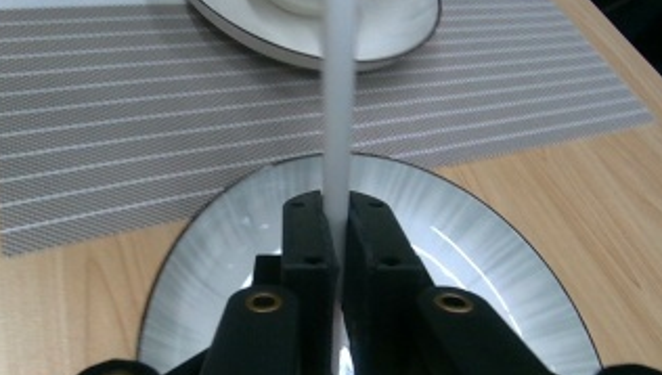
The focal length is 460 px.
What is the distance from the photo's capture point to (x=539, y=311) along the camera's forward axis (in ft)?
0.674

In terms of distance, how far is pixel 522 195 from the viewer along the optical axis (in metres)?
0.289

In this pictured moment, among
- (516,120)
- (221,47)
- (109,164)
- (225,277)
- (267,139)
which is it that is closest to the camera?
(225,277)

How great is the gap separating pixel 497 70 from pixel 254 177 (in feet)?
0.800

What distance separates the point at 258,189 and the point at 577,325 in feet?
0.474

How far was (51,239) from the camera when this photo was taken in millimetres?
181

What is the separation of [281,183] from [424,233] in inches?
2.93

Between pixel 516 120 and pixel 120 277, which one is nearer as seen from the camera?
pixel 120 277

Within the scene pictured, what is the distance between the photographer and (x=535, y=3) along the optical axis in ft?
1.417

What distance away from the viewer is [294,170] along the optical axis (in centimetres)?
19.5

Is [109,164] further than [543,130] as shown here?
No

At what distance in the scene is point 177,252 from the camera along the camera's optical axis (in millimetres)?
157

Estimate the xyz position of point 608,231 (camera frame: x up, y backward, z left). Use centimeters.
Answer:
(-2.8, -29.6, -17.0)

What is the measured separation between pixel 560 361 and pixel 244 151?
173 millimetres

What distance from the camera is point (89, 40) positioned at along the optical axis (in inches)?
9.67

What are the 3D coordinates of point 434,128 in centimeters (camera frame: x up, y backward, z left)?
(3.6, -29.6, -6.4)

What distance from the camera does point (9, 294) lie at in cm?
16.5

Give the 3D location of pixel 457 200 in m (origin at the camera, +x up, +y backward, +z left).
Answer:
(-0.006, -0.217, -0.058)

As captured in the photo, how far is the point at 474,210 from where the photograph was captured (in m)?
0.216

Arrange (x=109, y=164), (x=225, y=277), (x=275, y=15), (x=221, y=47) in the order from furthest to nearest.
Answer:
(x=275, y=15) > (x=221, y=47) > (x=109, y=164) > (x=225, y=277)

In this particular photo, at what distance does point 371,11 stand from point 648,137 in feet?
0.760
